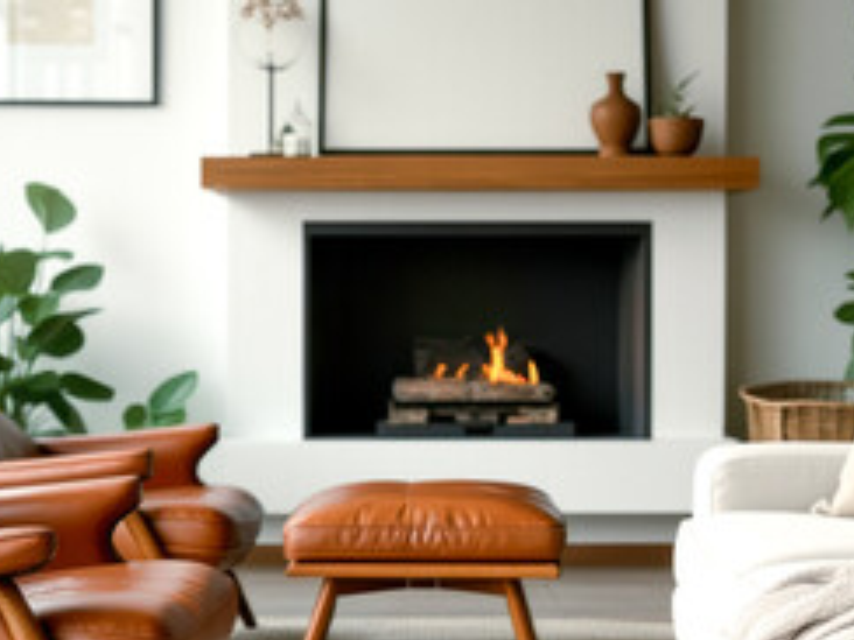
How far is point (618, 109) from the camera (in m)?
6.10
